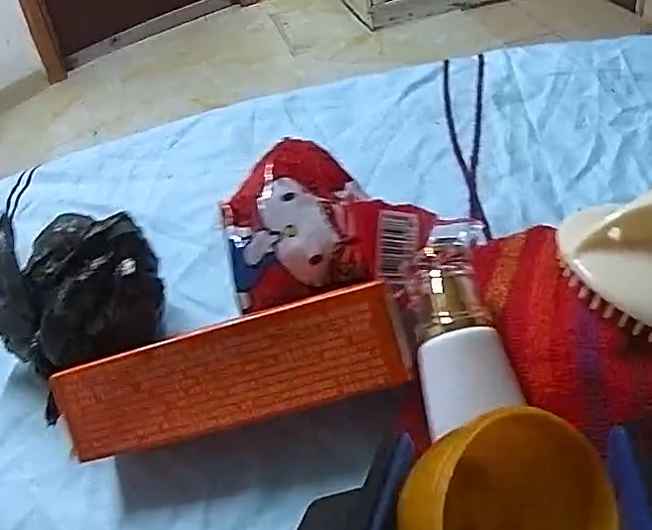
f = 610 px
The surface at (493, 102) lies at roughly 0.234 meters from the camera.
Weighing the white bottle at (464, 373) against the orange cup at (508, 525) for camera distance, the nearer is the orange cup.
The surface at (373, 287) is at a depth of 0.134 meters.
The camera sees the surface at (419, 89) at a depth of 0.249 meters.
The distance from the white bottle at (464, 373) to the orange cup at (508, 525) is 0.038 meters.
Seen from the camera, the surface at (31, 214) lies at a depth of 0.252 meters.
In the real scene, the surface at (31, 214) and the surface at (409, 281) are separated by 0.192 meters, point to point.
